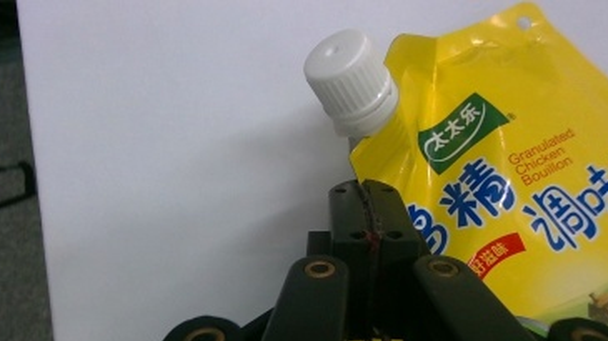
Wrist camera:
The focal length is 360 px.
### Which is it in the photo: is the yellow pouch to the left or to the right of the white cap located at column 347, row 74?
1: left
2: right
2

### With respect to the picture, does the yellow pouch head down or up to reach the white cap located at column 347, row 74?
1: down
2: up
2

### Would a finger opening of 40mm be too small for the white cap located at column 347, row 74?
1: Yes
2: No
2

